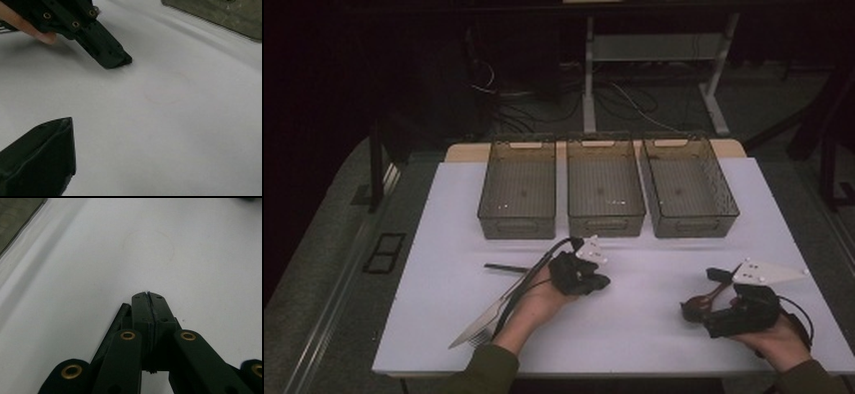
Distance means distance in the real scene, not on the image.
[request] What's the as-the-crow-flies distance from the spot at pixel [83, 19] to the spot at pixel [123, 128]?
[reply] Estimated: 109 millimetres.
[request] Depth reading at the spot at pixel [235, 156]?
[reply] I'd say 152 millimetres.
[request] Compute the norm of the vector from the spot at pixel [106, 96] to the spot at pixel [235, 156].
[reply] It's about 118 millimetres.
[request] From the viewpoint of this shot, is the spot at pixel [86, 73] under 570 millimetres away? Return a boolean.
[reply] True
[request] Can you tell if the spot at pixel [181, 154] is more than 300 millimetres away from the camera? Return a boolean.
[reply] False
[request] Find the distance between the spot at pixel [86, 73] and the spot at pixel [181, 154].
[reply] My estimate is 129 millimetres.
